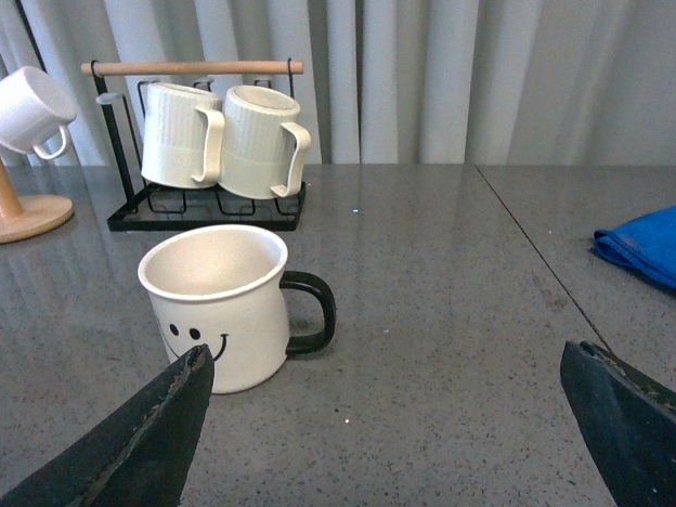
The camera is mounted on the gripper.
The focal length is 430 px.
1. Find the distance between the blue cloth at pixel (647, 246) and the camera. I need it in inches.
around 16.2 inches
2. What's the straight distance from the blue cloth at pixel (647, 246) over to the spot at pixel (389, 238), in inches?
around 10.0 inches
3. Can you tell how far the spot at pixel (359, 365) is from the camera, in inches?
around 12.5 inches
4. Of the two, the spot at pixel (429, 145) and the spot at pixel (389, 238), which one is farther back?
the spot at pixel (429, 145)
5. Which is further into the scene, the spot at pixel (359, 412) or the spot at pixel (490, 81)?
the spot at pixel (490, 81)
